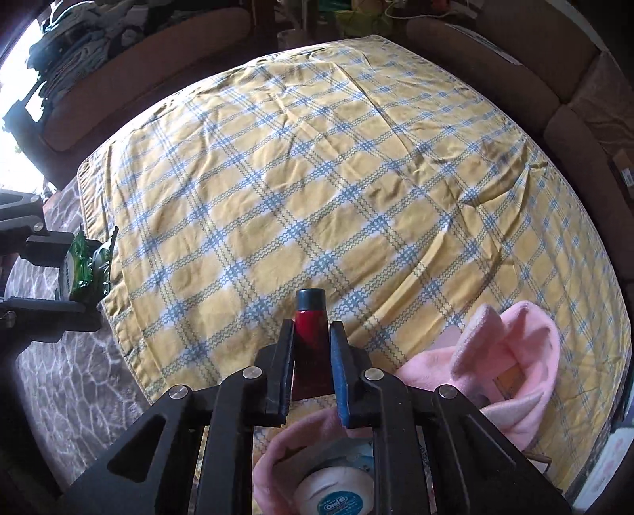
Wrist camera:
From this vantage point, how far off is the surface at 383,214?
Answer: 0.160 meters
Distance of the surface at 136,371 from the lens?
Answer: 0.123 meters
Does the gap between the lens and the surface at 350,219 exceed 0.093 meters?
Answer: yes
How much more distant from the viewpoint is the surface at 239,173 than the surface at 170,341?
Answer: 0.046 meters
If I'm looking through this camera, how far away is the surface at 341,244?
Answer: 0.152 meters
